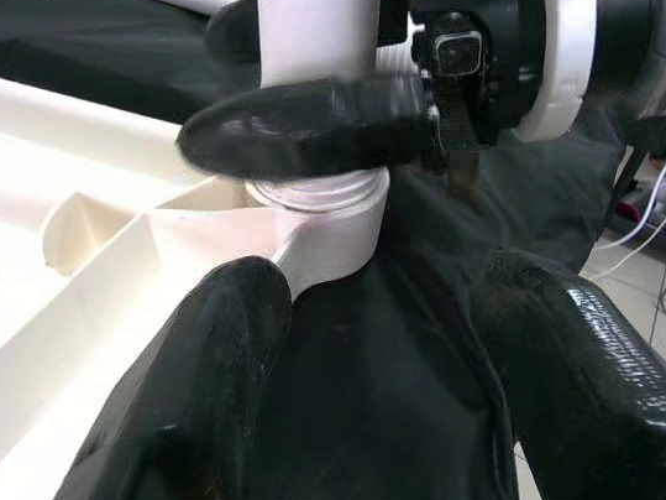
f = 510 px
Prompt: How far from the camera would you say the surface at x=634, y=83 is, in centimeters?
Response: 13.7 cm or so.

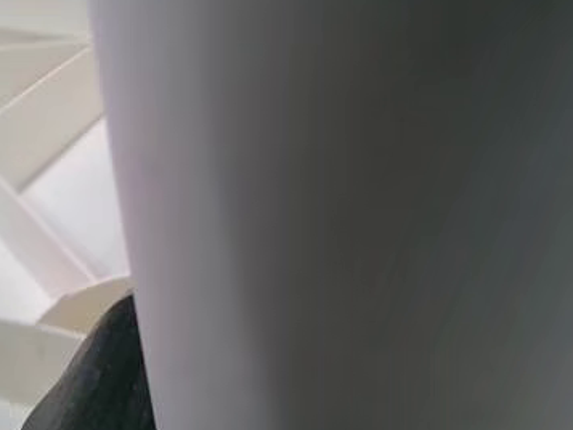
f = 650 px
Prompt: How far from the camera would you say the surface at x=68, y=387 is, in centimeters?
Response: 6.3 cm or so.

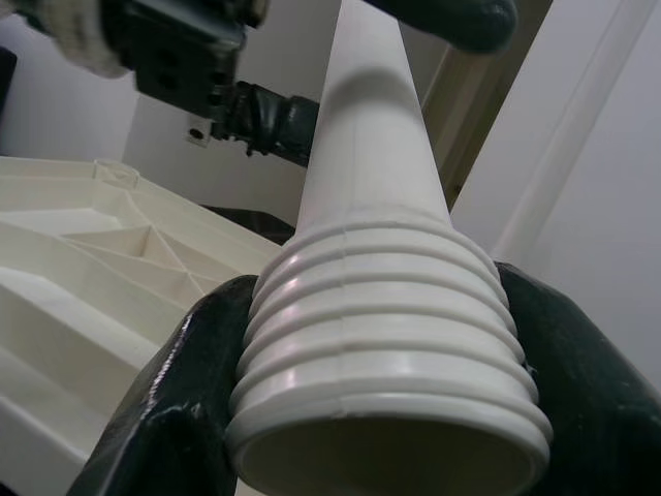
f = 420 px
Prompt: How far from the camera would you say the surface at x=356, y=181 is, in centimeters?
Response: 8.2 cm or so.

